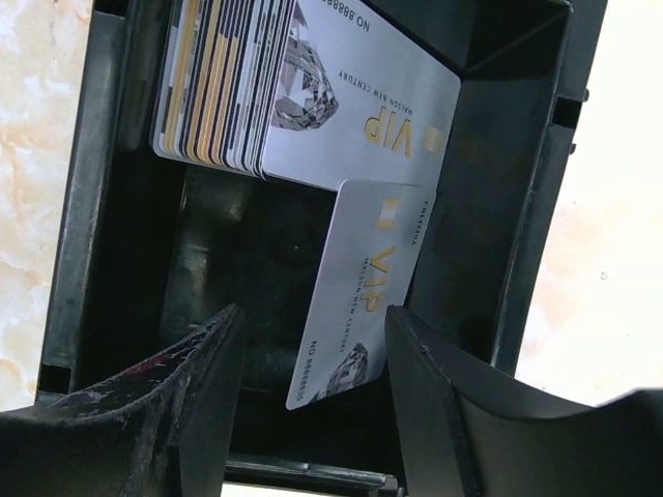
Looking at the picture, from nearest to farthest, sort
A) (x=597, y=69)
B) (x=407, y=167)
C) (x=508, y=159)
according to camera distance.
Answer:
(x=508, y=159)
(x=407, y=167)
(x=597, y=69)

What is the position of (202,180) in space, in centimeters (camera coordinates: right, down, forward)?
(-5.1, -2.7, 17.8)

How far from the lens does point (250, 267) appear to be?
0.605 ft

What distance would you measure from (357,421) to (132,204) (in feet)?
0.404

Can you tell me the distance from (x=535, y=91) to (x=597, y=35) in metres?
0.018

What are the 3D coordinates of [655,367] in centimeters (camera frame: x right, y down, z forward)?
(15.8, 5.8, 21.7)

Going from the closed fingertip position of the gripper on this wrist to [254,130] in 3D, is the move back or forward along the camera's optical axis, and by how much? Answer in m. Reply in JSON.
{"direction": "back", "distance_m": 0.030}

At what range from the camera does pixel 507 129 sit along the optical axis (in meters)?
0.130

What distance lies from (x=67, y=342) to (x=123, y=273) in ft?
0.085

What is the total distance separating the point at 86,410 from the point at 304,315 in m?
0.126

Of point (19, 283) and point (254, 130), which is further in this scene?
point (19, 283)

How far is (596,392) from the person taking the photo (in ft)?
0.705

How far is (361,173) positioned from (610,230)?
135 mm

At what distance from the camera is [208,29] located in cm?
11.7

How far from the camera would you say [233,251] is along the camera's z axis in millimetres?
183

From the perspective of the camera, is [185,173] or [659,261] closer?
[185,173]

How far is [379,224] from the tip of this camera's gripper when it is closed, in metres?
0.037

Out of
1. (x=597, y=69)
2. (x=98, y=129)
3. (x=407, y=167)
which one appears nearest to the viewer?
(x=98, y=129)

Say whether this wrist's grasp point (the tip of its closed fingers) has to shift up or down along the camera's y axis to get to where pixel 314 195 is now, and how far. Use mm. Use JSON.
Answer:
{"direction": "up", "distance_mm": 43}

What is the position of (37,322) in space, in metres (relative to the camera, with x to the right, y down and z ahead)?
(-0.118, 0.030, 0.177)

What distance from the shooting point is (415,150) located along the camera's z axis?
15.6 cm

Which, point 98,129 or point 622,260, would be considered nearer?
point 98,129

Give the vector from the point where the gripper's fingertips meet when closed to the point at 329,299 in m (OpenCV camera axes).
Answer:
(0.004, -0.004, 0.003)

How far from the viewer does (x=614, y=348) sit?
213mm

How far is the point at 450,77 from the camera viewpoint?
159 millimetres

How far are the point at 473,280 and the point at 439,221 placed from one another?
0.036 m

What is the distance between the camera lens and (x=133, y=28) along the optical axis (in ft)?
0.332
